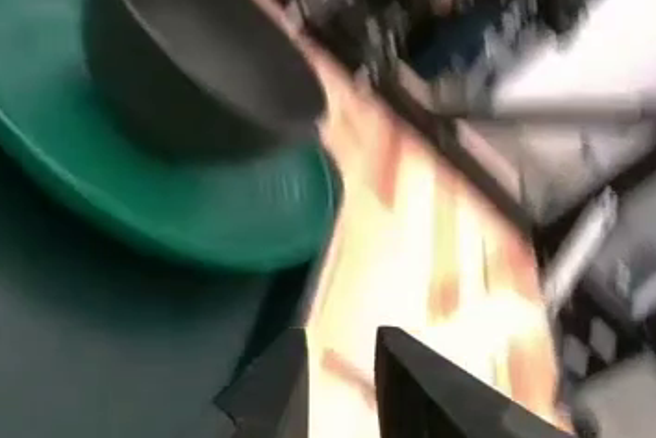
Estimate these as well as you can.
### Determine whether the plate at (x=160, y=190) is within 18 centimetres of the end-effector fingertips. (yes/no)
No

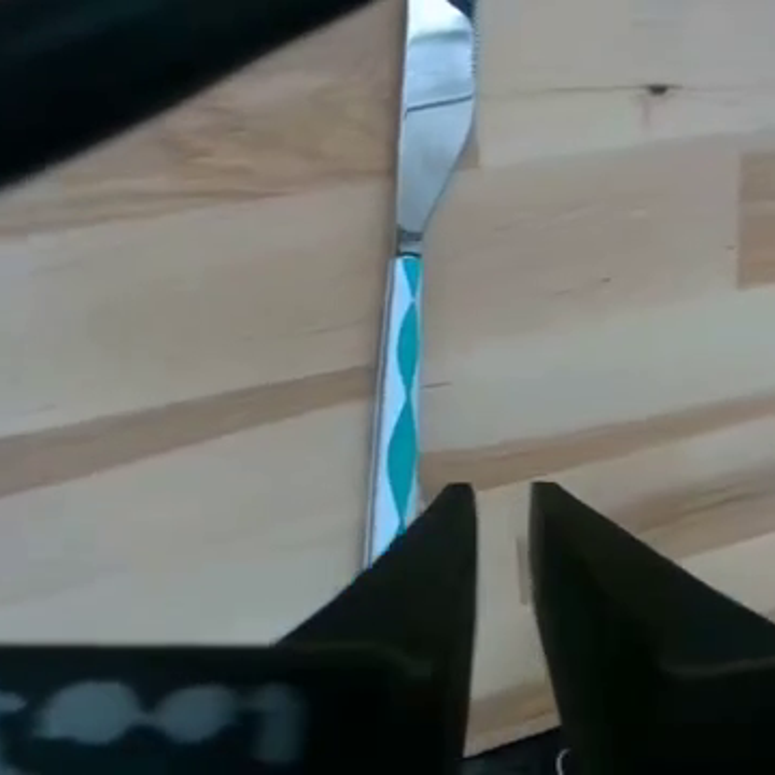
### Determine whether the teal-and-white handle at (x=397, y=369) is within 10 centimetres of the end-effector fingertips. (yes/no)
Yes

